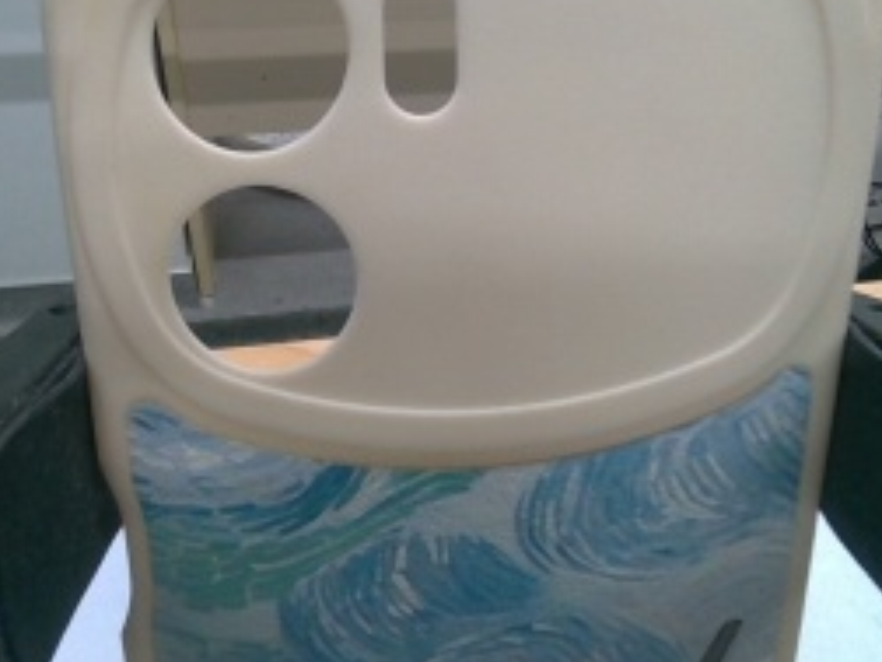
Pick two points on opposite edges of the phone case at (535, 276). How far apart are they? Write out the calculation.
Real size ≈ 7.7 cm
Endpoints: (75, 276), (852, 276)
Size in pixels = 852 − 75 = 777 px
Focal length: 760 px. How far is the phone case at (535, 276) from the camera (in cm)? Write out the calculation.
Distance from the camera = focal length × real size ÷ size in pixels = 760 × 7.7 ÷ 777 = 7.5 cm
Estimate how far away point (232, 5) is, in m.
1.185
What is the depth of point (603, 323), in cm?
7.4
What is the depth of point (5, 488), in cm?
6.6
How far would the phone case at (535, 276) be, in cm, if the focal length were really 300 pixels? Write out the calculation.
Distance from the camera = focal length × real size ÷ size in pixels = 300 × 7.7 ÷ 777 = 3.0 cm
